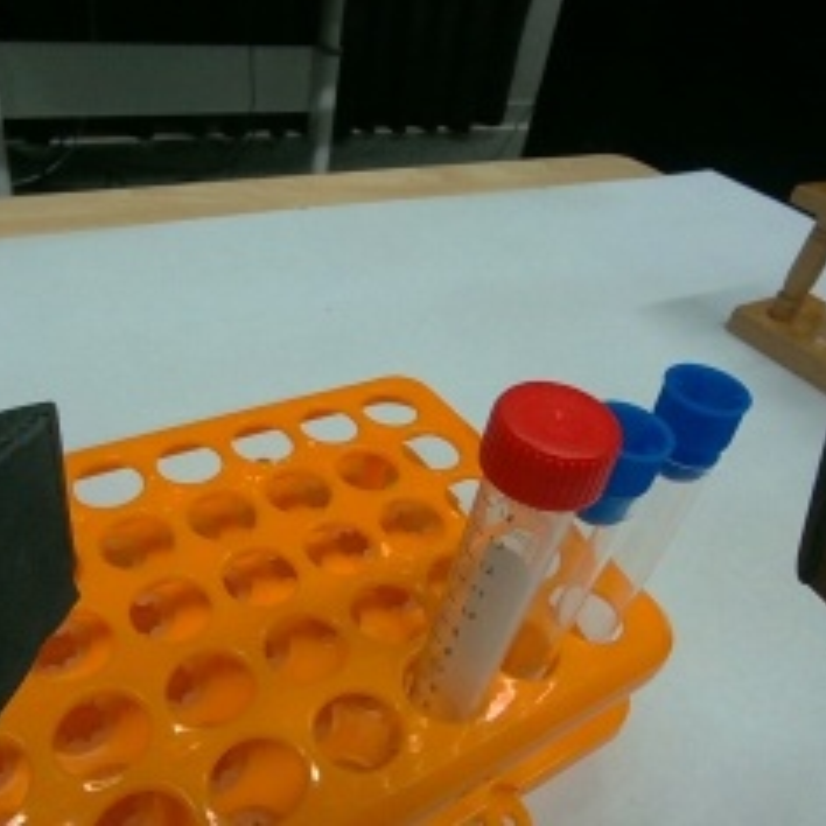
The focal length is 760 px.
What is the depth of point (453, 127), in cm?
261.6
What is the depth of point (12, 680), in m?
0.077
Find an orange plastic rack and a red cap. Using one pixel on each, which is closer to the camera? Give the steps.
Orange plastic rack: pixel (211, 708), depth ≈ 16.2 cm
Red cap: pixel (551, 435), depth ≈ 11.7 cm
Compare the depths: 11.7 < 16.2
Answer: red cap
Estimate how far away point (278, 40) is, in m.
2.071
